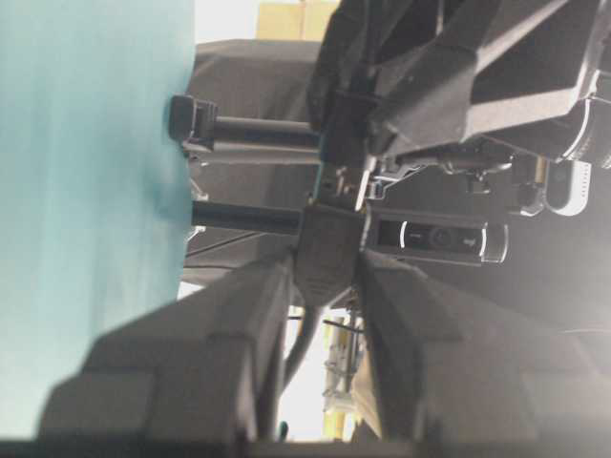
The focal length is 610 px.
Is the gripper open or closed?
It looks nearly closed.
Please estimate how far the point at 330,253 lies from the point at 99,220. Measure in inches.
Approximately 11.3 in
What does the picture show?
A close-up, tilted view of dark mechanical parts and bars, a black camera bar, and blurry dark gripper fingers beside a pale teal surface.
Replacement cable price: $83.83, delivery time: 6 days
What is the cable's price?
$83.83
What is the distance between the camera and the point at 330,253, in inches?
Approximately 6.3 in
